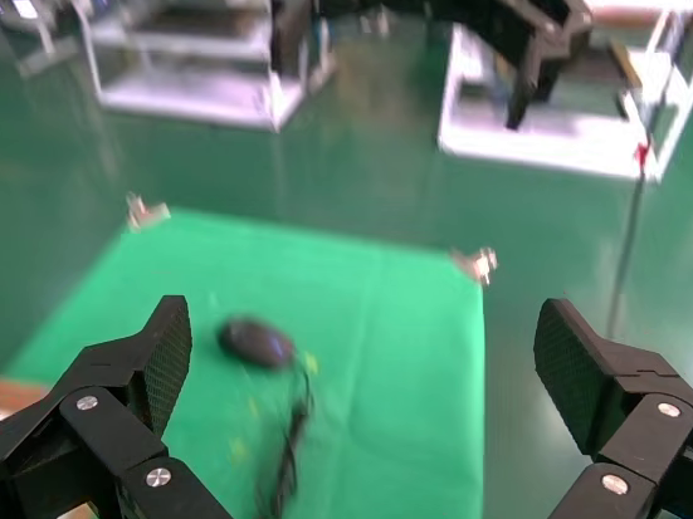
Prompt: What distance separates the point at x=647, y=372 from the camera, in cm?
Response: Approx. 12.1 cm

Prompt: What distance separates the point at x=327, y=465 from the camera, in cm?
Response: Approx. 58.3 cm

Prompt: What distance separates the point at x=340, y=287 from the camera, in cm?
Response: Approx. 80.1 cm

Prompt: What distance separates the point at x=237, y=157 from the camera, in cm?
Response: Approx. 259.9 cm

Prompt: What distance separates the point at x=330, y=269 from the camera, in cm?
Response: Approx. 82.9 cm

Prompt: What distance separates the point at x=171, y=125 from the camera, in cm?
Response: Approx. 281.9 cm

